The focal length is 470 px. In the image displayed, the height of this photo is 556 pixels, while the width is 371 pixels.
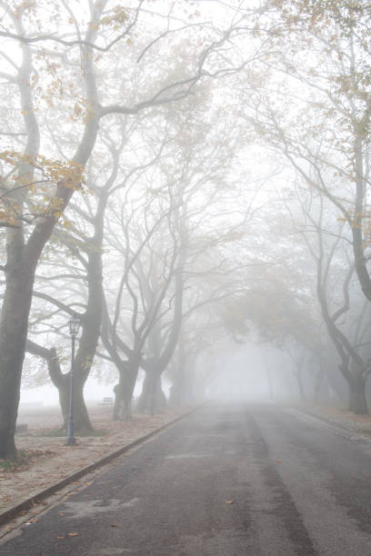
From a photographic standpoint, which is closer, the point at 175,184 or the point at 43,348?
the point at 43,348

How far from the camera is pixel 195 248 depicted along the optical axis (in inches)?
1110

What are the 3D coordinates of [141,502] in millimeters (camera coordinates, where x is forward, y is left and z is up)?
(6695, 631, -3221)

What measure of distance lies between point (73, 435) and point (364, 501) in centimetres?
922

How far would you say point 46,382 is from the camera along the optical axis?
39688mm

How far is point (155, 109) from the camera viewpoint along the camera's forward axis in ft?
59.1

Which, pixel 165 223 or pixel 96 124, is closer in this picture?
pixel 96 124

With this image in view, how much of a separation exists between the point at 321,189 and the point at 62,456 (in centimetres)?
1320

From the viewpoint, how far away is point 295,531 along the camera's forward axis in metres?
5.20

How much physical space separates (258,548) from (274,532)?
522mm

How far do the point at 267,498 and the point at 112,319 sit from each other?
3169 centimetres

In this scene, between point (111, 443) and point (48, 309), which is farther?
point (48, 309)

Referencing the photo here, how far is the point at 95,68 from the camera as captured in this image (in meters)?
17.3

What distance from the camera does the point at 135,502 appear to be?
6.70m

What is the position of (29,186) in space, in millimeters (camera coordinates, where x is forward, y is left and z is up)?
(9125, 3042, 1783)

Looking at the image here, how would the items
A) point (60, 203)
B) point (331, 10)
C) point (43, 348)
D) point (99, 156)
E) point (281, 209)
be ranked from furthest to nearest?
1. point (281, 209)
2. point (99, 156)
3. point (43, 348)
4. point (331, 10)
5. point (60, 203)

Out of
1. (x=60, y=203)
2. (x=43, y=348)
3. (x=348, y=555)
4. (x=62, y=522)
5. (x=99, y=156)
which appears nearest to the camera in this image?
(x=348, y=555)

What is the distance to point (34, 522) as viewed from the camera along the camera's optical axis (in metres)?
5.90

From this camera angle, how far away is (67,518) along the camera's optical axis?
6031 millimetres

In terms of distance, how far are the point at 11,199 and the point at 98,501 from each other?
6.15 m

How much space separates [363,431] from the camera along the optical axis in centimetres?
1561

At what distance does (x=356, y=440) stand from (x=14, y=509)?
1045 cm

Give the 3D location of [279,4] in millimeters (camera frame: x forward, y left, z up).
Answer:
(12445, -2504, 7294)
